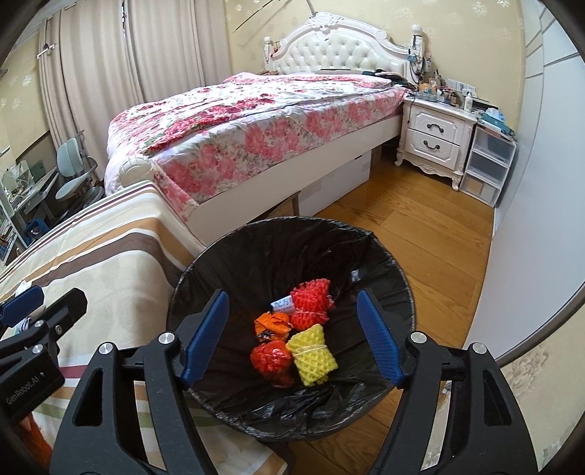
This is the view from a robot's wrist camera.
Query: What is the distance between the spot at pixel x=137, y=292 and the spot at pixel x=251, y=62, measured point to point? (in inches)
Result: 133.1 inches.
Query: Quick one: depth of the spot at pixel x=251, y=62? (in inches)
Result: 95.5 inches.
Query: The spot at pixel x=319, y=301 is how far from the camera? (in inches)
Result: 11.4 inches.
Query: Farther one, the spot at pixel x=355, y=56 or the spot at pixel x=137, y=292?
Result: The spot at pixel x=355, y=56.
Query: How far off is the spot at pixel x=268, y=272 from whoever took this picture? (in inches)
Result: 13.4 inches.
